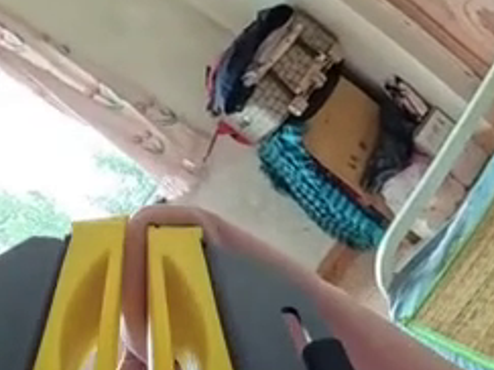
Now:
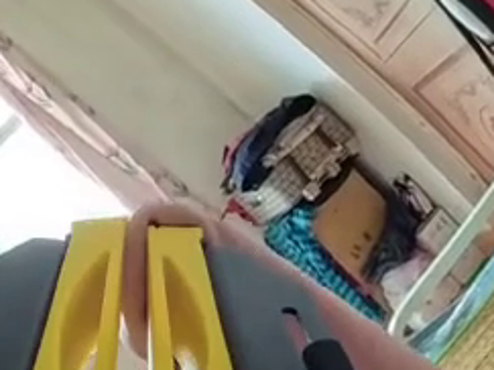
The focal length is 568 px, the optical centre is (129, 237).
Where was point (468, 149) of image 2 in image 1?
[457, 45]
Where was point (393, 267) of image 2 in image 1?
[392, 174]
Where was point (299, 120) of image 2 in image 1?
[278, 32]
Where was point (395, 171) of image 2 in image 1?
[385, 74]
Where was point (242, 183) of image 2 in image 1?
[226, 105]
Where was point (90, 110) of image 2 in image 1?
[65, 49]
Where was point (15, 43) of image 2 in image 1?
out of view
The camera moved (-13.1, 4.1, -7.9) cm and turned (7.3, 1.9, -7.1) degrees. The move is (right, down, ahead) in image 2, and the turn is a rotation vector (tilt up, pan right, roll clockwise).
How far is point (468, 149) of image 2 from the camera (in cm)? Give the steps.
In image 1: (457, 45)
Lens distortion: too large to triangulate
Estimated depth ≈ 210.6 cm
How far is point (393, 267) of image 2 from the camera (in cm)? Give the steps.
In image 1: (392, 174)
Lens distortion: too large to triangulate
Estimated depth ≈ 246.2 cm
